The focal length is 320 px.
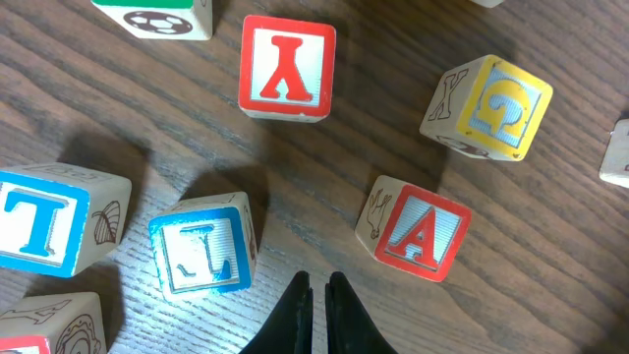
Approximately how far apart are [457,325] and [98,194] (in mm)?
164

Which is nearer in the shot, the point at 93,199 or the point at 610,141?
the point at 93,199

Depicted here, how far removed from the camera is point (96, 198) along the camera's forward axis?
0.105m

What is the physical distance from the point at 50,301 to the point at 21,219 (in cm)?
4.7

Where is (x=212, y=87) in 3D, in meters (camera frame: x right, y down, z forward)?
(-0.042, -0.037, 0.130)

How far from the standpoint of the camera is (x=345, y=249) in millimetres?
144

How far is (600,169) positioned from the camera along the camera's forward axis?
0.154 metres

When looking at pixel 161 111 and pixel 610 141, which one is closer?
pixel 161 111

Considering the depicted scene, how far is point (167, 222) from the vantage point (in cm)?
10.4

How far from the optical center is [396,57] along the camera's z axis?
137mm

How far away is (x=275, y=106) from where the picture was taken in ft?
0.341

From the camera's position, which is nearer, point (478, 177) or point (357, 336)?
point (357, 336)

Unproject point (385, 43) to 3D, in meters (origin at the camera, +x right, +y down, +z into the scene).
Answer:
(0.029, -0.057, 0.136)

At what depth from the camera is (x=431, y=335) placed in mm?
154

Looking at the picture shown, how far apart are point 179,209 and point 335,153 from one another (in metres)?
0.066

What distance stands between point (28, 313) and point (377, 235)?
0.131 m

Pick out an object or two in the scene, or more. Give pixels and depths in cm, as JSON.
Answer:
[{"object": "block", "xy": [418, 228], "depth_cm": 11.4}]

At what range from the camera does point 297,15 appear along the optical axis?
5.14 inches
